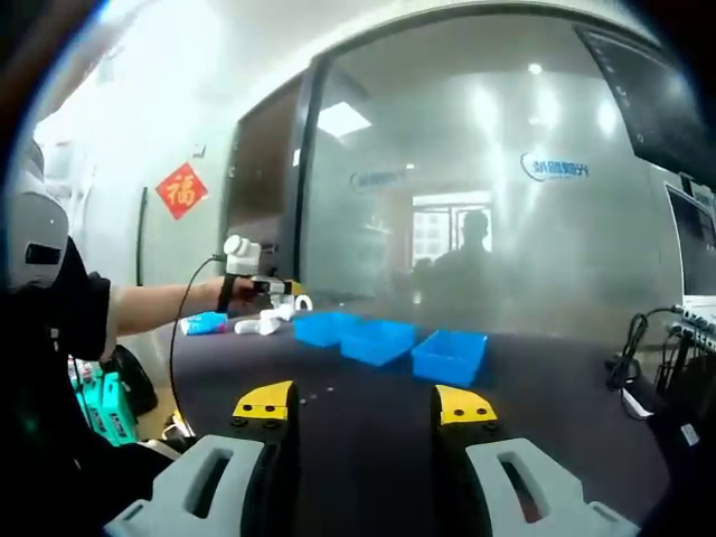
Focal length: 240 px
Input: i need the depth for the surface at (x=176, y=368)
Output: 32.0 centimeters
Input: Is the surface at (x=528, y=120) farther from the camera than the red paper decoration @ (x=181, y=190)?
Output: no
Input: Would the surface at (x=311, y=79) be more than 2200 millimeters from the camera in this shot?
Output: no
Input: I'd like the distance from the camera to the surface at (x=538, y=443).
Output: 17.1 centimeters
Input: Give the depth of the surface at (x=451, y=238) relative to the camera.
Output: 70.9 centimeters
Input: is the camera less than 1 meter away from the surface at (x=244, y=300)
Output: yes
